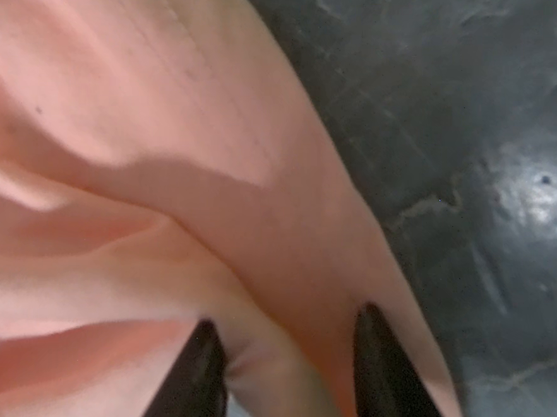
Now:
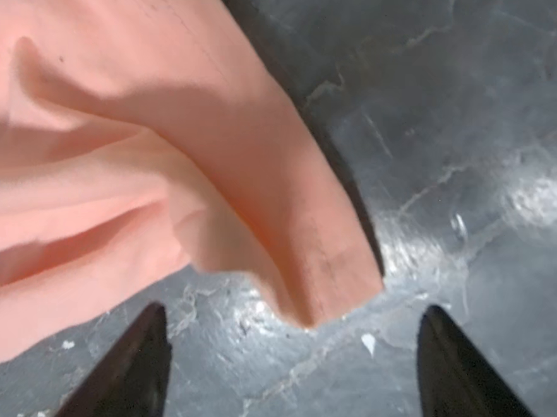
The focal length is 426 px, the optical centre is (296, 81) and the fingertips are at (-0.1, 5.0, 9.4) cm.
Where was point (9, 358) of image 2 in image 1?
out of view
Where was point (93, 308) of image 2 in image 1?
out of view
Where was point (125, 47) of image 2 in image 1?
[136, 106]
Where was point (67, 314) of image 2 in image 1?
out of view
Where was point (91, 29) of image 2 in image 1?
[86, 76]
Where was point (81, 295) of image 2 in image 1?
out of view
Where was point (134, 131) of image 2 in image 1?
[147, 220]
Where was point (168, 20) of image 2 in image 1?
[211, 95]
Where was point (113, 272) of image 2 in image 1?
[101, 409]
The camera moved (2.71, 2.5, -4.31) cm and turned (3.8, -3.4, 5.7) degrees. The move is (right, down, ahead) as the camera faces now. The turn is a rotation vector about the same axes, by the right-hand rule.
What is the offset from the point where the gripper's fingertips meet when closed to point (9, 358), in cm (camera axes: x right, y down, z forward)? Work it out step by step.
Match in image 1: out of view, so can't triangulate
Depth ≈ 16.6 cm
Right of the camera ≈ -11.2 cm
Down from the camera ≈ 10.1 cm
From the fingertips = (right, down, depth) − fingertips = (-11.2, 10.1, 16.6) − (-0.1, 5.0, 9.4) = (-11.1, 5.1, 7.2) cm
If I closed now, would that point be between the fingertips? no
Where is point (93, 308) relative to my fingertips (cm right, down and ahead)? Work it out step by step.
Match in image 1: out of view, so can't triangulate
Depth ≈ 15.5 cm
Right of the camera ≈ -7.4 cm
Down from the camera ≈ 7.7 cm
From the fingertips = (right, down, depth) − fingertips = (-7.4, 7.7, 15.5) − (-0.1, 5.0, 9.4) = (-7.3, 2.7, 6.1) cm
If I closed now, would that point be between the fingertips? no
